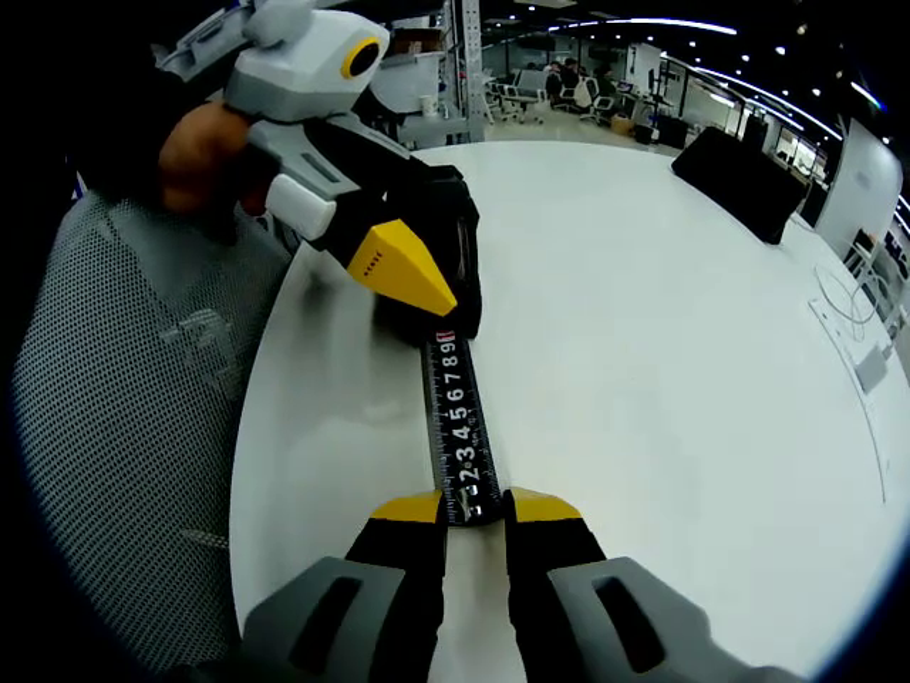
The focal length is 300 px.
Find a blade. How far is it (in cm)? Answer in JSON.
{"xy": [455, 419], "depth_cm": 13.5}
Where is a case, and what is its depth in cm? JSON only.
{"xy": [452, 242], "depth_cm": 13.9}
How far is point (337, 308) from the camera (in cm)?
20.1
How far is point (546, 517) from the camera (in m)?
0.080
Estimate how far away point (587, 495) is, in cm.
11.8
